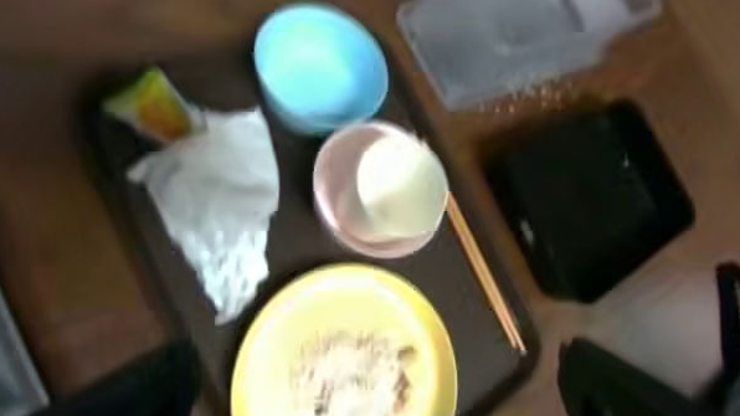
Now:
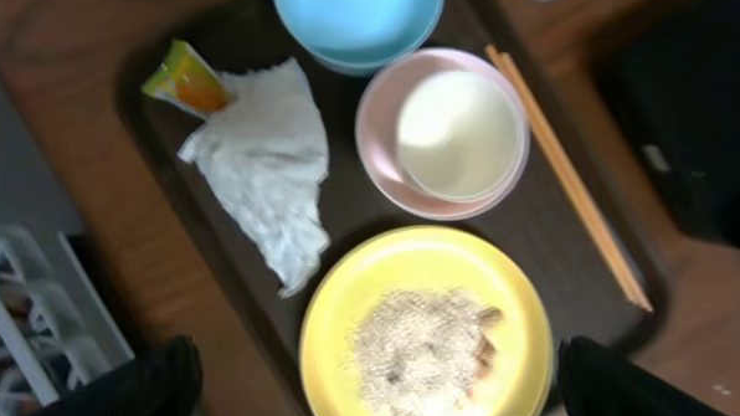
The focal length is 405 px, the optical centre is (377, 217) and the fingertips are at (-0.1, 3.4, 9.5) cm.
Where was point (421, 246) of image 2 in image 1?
[353, 283]
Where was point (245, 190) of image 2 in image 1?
[198, 212]
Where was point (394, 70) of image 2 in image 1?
[347, 132]
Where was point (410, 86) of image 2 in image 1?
[364, 145]
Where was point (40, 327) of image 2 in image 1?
out of view
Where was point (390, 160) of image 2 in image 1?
[334, 205]
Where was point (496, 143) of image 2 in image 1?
[423, 200]
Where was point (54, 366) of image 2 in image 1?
out of view
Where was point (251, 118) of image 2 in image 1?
[215, 149]
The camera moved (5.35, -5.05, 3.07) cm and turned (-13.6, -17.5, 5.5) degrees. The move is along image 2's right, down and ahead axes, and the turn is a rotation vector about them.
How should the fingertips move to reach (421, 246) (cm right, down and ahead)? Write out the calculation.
Match in image 1: (353, 283)
Lens distortion: small
Without the rotation = (353, 283) rotated by (13.6, 17.5, -5.5) degrees = (481, 182)
Parallax in y = 182 - 246 = -64 px
Pixels from centre = 182 - 217 = -35 px
Depth = (focal length * move down - pixels from centre * move ahead) / parallax = (405 * (-5.05) - (-35) * 3.07) / (-64) = (-2045.25 - (-107.45)) / (-64) = -1937.8 / (-64) = 30.3 cm
Right of the camera = (x - centre x) * depth / focal length = (421 - 377) * 30.3 / 405 = 3.3 cm
Down from the camera = (y - centre y) * depth / focal length = (246 - 217) * 30.3 / 405 = 2.2 cm
From the fingertips = (right, down, depth) - fingertips = (3.3, 2.2, 30.3) - (-0.1, 3.4, 9.5) = (3.4, -1.2, 20.8) cm
Is that point where the fingertips would close? no
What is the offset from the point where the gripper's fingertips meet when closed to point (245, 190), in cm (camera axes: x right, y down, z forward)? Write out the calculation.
Match in image 1: (198, 212)
Lens distortion: small
Without the rotation = (198, 212) rotated by (13.6, 17.5, -5.5) degrees = (325, 128)
Parallax in x = 325 - 245 = 80 px
Pixels from centre = 325 - 377 = -52 px
Depth = (focal length * move right - pixels from centre * move ahead) / parallax = (405 * 5.35 - (-52) * 3.07) / 80 = (2166.75 - (-159.64)) / 80 = 2326.39 / 80 = 29.1 cm
Right of the camera = (x - centre x) * depth / focal length = (245 - 377) * 29.1 / 405 = -9.5 cm
Down from the camera = (y - centre y) * depth / focal length = (190 - 217) * 29.1 / 405 = -1.9 cm
From the fingertips = (right, down, depth) - fingertips = (-9.5, -1.9, 29.1) - (-0.1, 3.4, 9.5) = (-9.4, -5.3, 19.6) cm
Is that point where the fingertips would close? no
